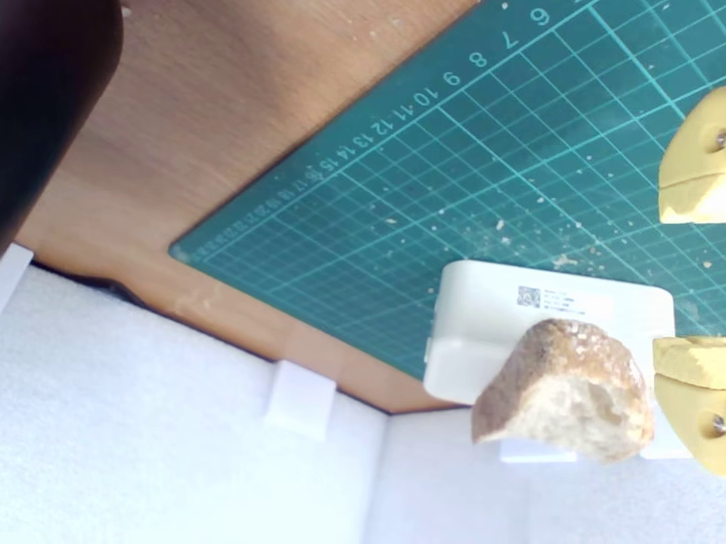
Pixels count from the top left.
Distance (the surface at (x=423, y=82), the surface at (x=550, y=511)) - 41.2 cm
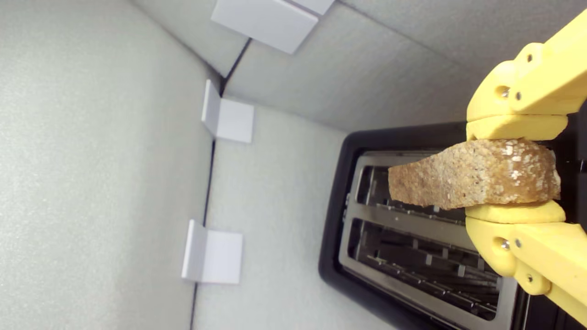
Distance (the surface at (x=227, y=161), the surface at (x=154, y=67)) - 17.2 cm
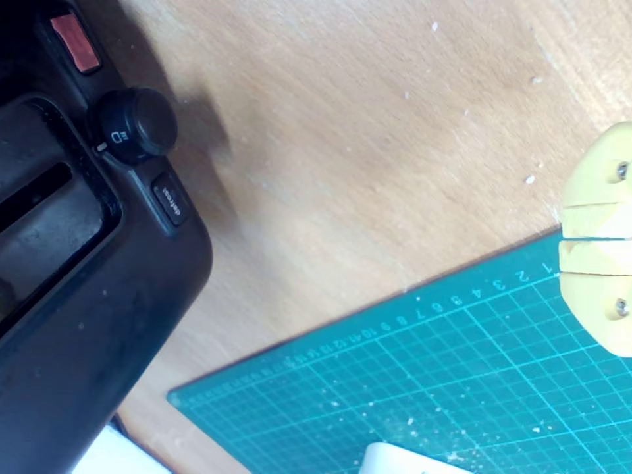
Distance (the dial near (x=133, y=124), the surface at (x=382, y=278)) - 18.1 cm
